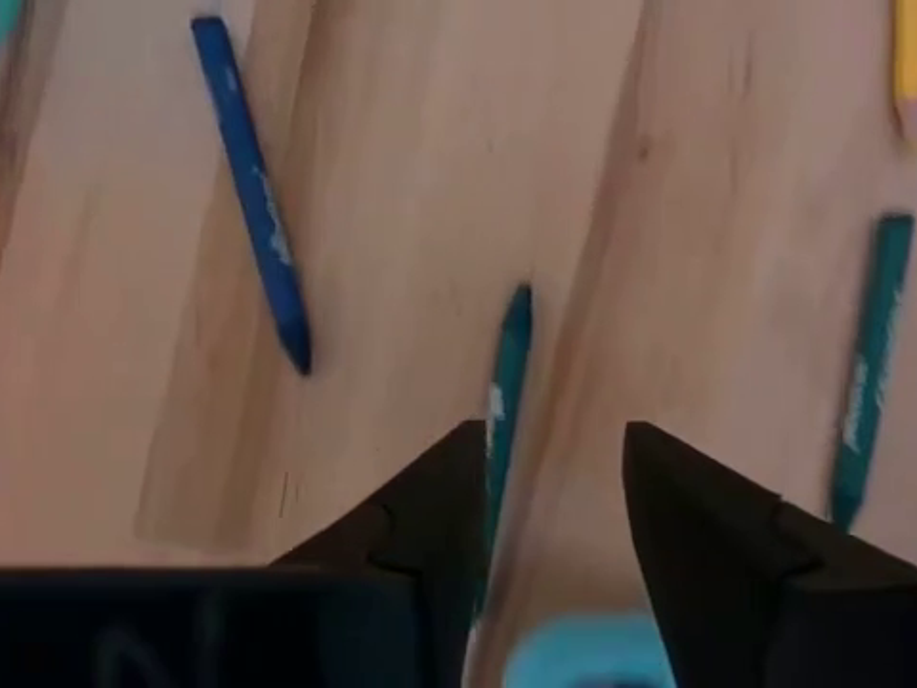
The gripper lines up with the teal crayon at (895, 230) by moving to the right.
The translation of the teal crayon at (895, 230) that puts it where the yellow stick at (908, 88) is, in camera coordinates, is 0.2 centimeters to the right, 3.7 centimeters up and 0.3 centimeters back.
